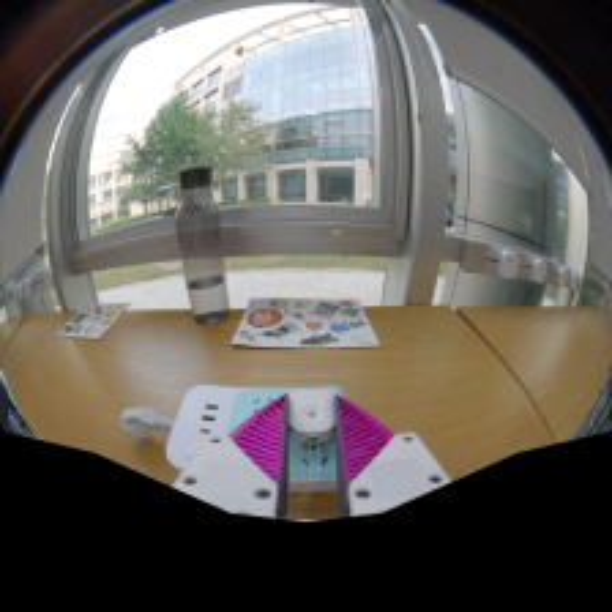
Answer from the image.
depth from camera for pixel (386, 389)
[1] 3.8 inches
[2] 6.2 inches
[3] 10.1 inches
[3]
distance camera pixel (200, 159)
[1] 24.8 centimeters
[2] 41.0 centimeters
[2]
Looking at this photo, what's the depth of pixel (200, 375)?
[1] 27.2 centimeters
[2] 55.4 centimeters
[1]
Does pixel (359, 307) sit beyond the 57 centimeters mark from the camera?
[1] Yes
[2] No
[2]
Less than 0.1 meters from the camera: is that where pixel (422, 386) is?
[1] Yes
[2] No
[2]
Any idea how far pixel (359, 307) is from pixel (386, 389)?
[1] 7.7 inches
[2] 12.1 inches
[1]
